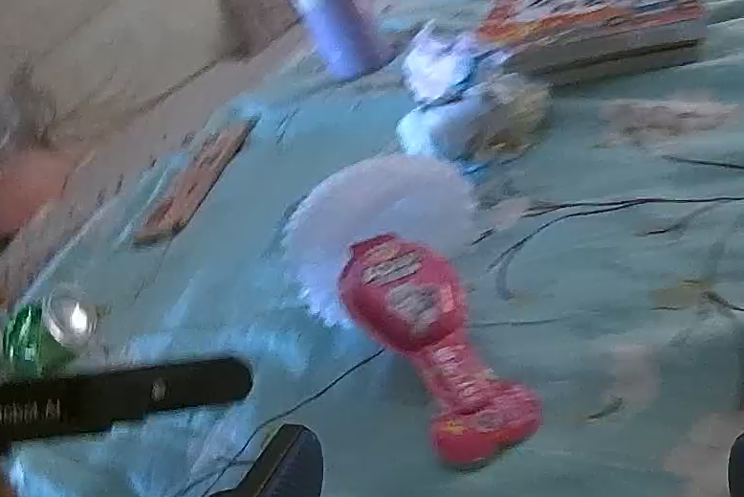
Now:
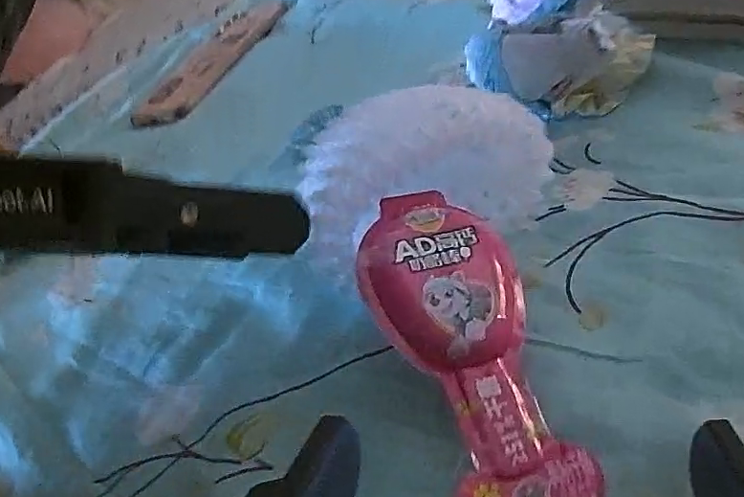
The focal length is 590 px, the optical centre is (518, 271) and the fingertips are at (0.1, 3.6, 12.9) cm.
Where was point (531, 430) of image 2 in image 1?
[480, 377]
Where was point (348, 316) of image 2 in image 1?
[344, 336]
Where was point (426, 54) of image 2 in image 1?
[375, 139]
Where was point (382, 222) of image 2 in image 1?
[352, 260]
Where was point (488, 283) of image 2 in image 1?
[435, 284]
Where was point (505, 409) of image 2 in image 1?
[459, 366]
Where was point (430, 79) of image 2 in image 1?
[380, 159]
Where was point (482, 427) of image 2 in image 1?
[444, 382]
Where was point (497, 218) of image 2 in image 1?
[441, 246]
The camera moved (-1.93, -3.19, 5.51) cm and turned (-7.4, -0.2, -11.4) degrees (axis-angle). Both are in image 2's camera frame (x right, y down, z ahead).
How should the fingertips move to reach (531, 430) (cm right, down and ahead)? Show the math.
Match in image 1: (480, 377)
Lens distortion: small
Corrected for the turn = (480, 377) rotated by (7.4, 0.2, 11.4) degrees = (470, 291)
Parallax in y = 291 - 430 = -139 px
Pixels from centre = 291 - 271 = 20 px
Depth = (focal length × move down - pixels from centre × move ahead) / parallax = (590 × (-3.19) - 20 × 5.51) / (-139) = (-1882.1 - 110.2) / (-139) = -1992.3 / (-139) = 14.3 cm
Right of the camera = (x - centre x) × depth / focal length = (531 - 518) × 14.3 / 590 = 0.3 cm
Down from the camera = (y - centre y) × depth / focal length = (430 - 271) × 14.3 / 590 = 3.9 cm
Offset = (right, down, depth) - fingertips = (0.3, 3.9, 14.3) - (0.1, 3.6, 12.9) = (0.2, 0.3, 1.4) cm
Is that point where the fingertips would close? maybe
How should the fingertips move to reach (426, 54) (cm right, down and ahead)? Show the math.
Match in image 1: (375, 139)
Lens distortion: too large to triangulate
Depth by eye ≈ 31.7 cm
Right of the camera ≈ -5.2 cm
Down from the camera ≈ -12.4 cm
Offset = (right, down, depth) - fingertips = (-5.2, -12.4, 31.7) - (0.1, 3.6, 12.9) = (-5.3, -16.0, 18.8) cm
Is that point where the fingertips would close? no
